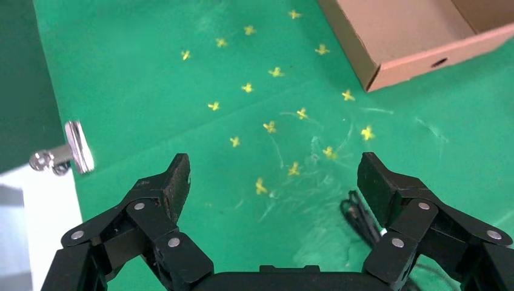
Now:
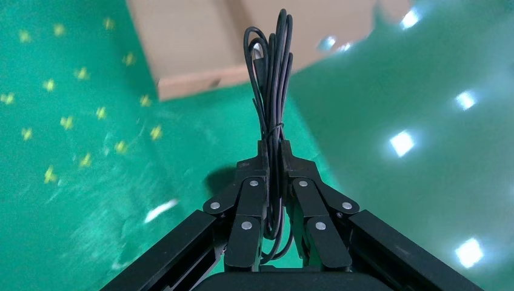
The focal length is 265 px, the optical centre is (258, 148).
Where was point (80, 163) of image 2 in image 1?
[289, 172]
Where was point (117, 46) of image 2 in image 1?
[308, 36]
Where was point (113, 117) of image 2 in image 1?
[316, 117]
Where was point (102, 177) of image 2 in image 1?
[315, 188]
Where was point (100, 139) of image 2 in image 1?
[306, 144]
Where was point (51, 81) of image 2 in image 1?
[248, 83]
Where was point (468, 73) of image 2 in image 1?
out of view
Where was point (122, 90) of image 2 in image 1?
[321, 83]
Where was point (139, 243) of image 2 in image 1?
hidden
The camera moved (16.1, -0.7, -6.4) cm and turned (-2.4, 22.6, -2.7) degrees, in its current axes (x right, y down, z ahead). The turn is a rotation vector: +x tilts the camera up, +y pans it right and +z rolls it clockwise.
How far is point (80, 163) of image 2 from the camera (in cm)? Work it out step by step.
Same point in image 1: (289, 172)
Lens distortion: small
Without the rotation = (289, 172) rotated by (2.4, -22.6, 2.7) degrees = (182, 160)
Disparity in x = 182 − 80 = 102 px
Pixels from centre = 182 − 258 = -76 px
Depth = (focal length × move right − pixels from centre × move ahead) ÷ disparity = (265 × 16.1 − (-76) × (-6.4)) ÷ 102 = (4266.5 − 486.4) ÷ 102 = 3780.1 ÷ 102 = 37.1 cm
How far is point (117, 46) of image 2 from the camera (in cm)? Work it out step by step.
Same point in image 1: (308, 36)
Lens distortion: small
Without the rotation = (308, 36) rotated by (2.4, -22.6, 2.7) degrees = (208, 23)
Disparity in x = 208 − 117 = 91 px
Pixels from centre = 208 − 258 = -50 px
Depth = (focal length × move right − pixels from centre × move ahead) ÷ disparity = (265 × 16.1 − (-50) × (-6.4)) ÷ 91 = (4266.5 − 320) ÷ 91 = 3946.5 ÷ 91 = 43.4 cm
